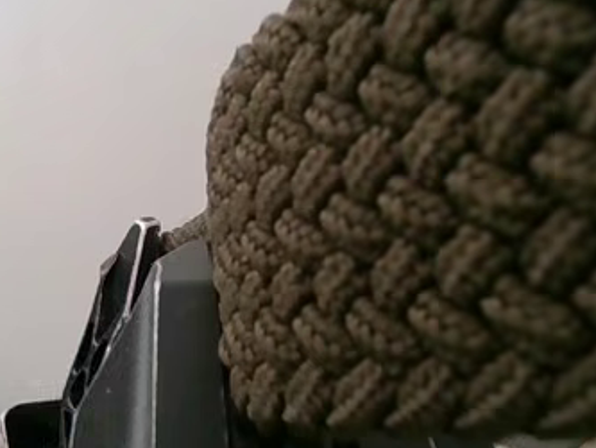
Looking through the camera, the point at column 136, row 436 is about 6 centimeters away.
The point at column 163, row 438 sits 6 centimeters from the camera.
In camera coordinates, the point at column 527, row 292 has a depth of 6 centimeters.
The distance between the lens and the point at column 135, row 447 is 6 centimeters.
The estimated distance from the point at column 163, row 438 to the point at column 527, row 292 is 3 centimeters.
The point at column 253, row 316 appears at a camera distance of 6 centimeters.
